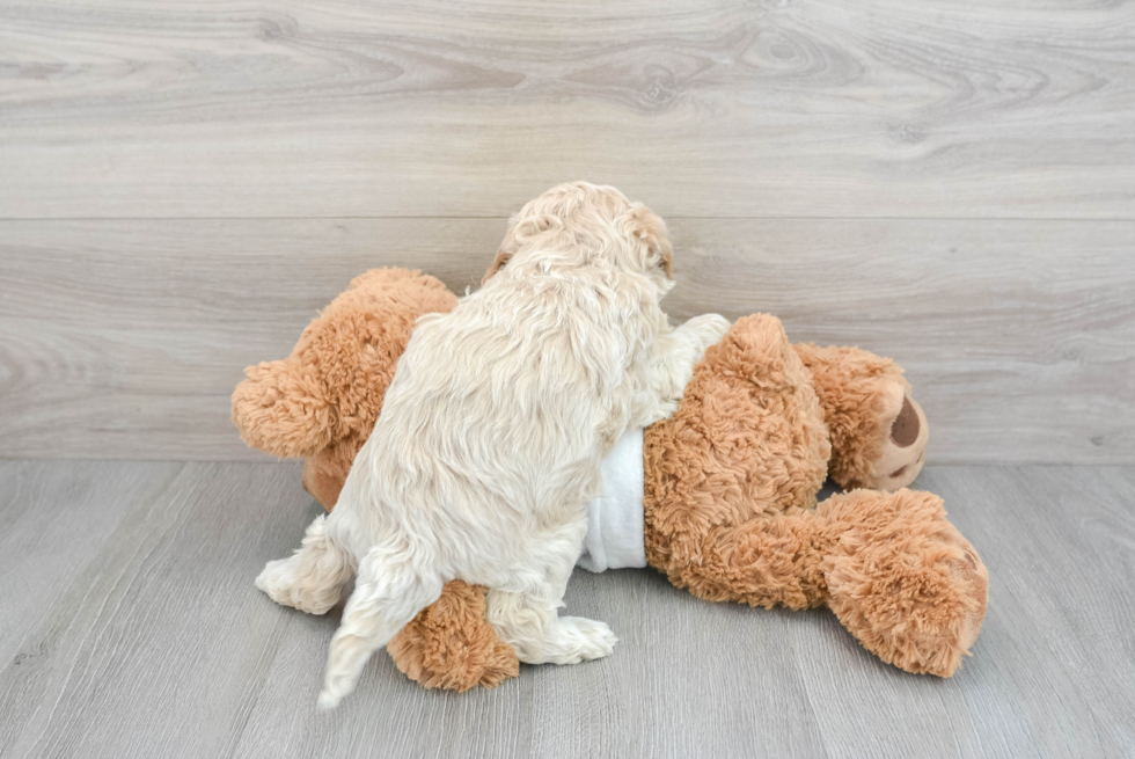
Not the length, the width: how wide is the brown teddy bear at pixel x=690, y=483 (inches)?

Roughly 10.5 inches.

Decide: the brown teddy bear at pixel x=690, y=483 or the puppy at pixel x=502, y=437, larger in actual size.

Going with the brown teddy bear.

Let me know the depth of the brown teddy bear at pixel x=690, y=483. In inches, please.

About 25.6 inches.

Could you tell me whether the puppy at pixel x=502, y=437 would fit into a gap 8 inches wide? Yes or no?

yes

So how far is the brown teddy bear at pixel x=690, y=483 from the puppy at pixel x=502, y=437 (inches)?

Close to 5.6 inches.

